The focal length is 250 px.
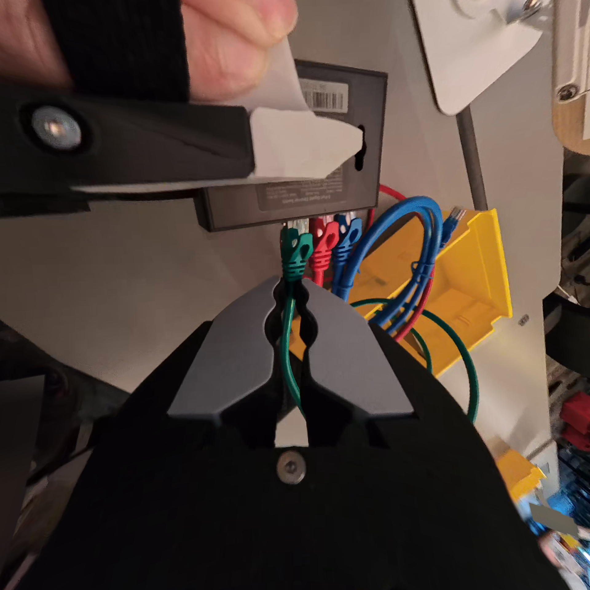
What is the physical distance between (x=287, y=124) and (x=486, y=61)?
40.7cm

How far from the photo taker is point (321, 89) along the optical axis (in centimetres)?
9.2

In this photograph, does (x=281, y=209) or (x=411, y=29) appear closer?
(x=281, y=209)

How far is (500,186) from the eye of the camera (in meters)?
0.403

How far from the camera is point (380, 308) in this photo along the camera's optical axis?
29.9 cm

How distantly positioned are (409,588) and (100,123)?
0.090 metres

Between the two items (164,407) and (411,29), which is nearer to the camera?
(164,407)

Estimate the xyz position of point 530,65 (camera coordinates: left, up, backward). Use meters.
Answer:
(-0.310, 0.302, -0.326)

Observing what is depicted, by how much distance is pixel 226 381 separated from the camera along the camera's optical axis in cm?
7.3

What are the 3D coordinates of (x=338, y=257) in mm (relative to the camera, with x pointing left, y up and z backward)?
(-24, 20, -135)

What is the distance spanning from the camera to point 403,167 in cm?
33.2

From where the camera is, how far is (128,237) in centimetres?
26.5

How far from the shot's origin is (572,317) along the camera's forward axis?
0.920 meters

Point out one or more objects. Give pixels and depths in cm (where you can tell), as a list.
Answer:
- switch (372,141): 10.9 cm
- green cord (286,345)
- table (96,271): 26.9 cm

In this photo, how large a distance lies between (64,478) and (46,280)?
51.7 centimetres

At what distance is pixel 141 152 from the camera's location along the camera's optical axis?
0.159 ft

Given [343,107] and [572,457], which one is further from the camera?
[572,457]

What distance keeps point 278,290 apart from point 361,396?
0.207 feet
